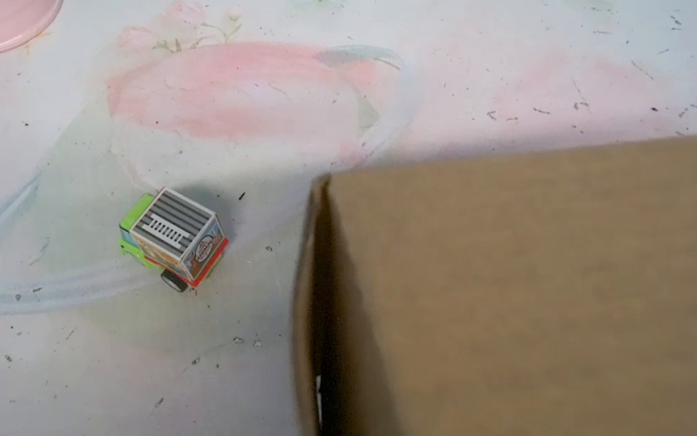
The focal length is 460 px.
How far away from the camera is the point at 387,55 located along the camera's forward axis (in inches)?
12.65

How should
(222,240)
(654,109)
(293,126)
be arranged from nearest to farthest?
(222,240), (293,126), (654,109)

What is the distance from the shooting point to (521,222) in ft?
0.22

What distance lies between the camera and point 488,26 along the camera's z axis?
341 mm

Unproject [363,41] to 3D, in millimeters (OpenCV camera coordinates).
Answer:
(8, -106, 328)

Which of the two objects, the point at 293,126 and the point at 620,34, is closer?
the point at 293,126

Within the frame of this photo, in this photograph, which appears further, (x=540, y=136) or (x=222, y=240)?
(x=540, y=136)

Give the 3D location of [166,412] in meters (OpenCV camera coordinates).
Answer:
(-0.082, 0.082, 0.196)

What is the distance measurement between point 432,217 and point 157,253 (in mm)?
169

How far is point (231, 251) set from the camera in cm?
24.0

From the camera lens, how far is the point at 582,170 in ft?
0.25

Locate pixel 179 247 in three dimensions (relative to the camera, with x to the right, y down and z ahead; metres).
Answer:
(-0.073, 0.013, 0.198)

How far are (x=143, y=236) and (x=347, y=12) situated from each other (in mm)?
217

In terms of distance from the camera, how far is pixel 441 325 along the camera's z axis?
54mm

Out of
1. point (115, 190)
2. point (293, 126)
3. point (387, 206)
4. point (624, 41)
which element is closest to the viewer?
point (387, 206)

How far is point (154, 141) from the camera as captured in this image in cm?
27.6

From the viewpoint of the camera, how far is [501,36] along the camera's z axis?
1.104ft

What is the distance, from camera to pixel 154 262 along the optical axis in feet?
0.71

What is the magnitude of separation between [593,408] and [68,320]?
236 mm

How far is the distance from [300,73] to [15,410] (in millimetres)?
232

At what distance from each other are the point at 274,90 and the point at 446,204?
250mm

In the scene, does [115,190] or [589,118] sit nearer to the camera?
[115,190]

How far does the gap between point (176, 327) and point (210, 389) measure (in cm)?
3.4
